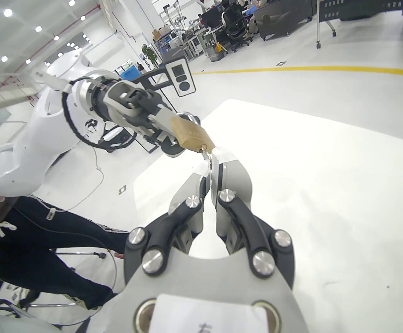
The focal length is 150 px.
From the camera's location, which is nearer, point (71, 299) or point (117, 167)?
point (71, 299)

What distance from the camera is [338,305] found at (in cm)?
16.9

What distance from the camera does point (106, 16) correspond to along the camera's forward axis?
4678 millimetres

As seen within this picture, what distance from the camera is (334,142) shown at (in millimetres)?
315

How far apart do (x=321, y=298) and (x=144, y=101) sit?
0.342 m

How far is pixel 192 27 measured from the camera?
5274 millimetres

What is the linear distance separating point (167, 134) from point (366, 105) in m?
1.627

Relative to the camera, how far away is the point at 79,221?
811mm

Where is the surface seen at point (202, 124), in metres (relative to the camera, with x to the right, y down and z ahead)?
(-0.003, -0.155, 0.681)

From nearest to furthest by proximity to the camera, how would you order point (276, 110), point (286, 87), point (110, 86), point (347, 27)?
point (110, 86)
point (276, 110)
point (286, 87)
point (347, 27)

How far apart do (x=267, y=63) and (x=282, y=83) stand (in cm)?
93.5

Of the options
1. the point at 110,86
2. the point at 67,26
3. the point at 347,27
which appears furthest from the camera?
the point at 67,26

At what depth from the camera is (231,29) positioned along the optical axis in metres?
3.992

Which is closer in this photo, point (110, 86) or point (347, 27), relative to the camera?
point (110, 86)

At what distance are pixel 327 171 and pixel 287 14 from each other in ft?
12.956

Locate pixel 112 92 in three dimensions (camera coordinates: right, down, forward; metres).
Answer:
(-0.111, -0.080, 0.177)

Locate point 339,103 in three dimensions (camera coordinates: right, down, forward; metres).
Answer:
(1.161, -0.467, 1.215)

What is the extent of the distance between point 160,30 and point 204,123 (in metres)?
6.227

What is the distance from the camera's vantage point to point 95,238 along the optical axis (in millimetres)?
869

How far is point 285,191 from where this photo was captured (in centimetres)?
30.5

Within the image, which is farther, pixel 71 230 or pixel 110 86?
pixel 71 230

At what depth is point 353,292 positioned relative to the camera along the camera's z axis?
0.553 feet

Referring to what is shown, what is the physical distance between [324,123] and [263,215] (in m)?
0.274
